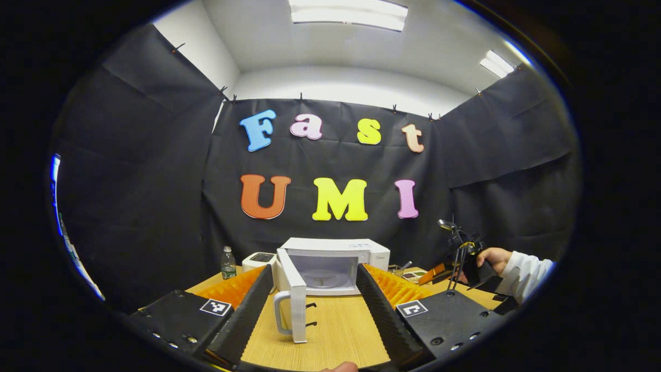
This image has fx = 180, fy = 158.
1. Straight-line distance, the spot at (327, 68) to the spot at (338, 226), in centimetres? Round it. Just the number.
234
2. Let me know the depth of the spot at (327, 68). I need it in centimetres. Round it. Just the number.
195
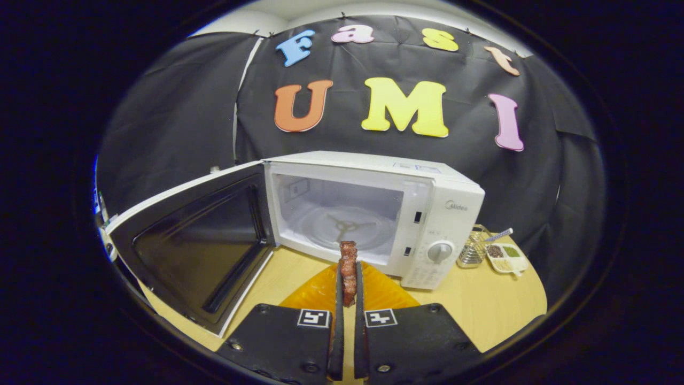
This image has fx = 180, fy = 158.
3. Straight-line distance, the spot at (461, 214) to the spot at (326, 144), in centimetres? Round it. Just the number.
64
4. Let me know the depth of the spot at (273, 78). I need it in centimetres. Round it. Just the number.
64
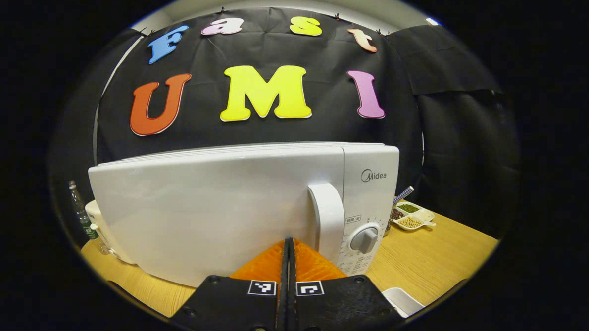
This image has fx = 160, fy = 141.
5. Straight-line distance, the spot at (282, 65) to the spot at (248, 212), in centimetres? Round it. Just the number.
67
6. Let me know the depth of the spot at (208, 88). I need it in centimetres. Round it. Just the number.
47
